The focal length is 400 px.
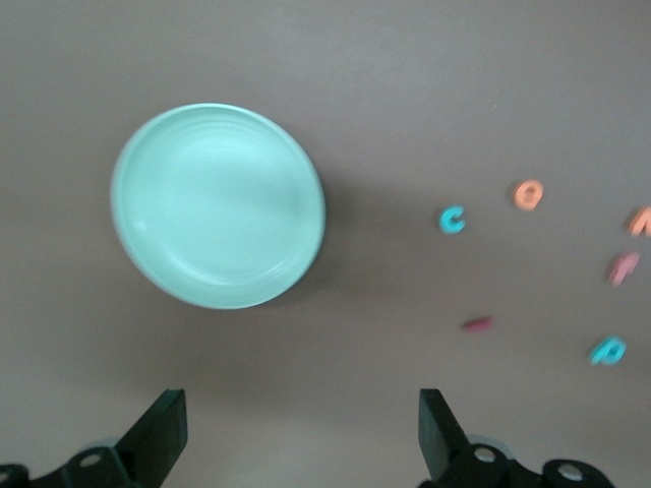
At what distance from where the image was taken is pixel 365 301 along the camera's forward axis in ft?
1.39

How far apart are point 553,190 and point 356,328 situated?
245 millimetres

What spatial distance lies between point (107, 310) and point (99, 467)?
1.261ft

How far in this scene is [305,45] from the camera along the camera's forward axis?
34.7 centimetres

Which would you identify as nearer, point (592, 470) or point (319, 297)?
point (592, 470)

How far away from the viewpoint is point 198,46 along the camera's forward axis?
1.144 feet

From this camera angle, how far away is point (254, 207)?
15.27 inches

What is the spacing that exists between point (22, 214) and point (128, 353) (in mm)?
185

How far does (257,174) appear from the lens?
0.38 m

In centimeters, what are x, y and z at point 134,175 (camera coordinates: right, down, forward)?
(-18.2, -6.9, 36.8)

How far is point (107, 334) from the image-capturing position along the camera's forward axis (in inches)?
17.51

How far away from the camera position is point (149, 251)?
392 mm

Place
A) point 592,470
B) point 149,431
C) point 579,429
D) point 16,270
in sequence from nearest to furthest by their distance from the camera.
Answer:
1. point 592,470
2. point 149,431
3. point 16,270
4. point 579,429

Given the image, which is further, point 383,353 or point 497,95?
point 383,353

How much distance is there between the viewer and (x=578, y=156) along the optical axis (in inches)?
14.65

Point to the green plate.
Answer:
(219,206)

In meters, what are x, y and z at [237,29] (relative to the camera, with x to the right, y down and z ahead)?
(-0.080, -0.192, 0.344)

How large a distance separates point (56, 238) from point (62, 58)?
17.7 cm
